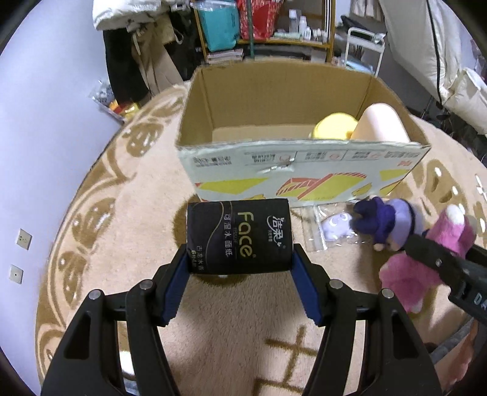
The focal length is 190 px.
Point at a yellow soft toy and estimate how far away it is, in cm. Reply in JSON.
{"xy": [334, 126], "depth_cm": 20.0}
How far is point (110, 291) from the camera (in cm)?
17.1
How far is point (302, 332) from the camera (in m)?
0.145
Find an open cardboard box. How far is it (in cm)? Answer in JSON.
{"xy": [304, 170], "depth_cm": 14.2}
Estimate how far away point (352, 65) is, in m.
0.620
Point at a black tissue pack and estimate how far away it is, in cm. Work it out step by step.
Pixel: (239, 236)
Edge pixels: (186, 239), (292, 234)
Span in the image = sqrt((292 - 186)^2 + (239 - 234)^2) = 106 px
Real span: about 6.3 cm
Distance = focal length * real span / span in the image = 190 * 6.3 / 106 = 11.3 cm
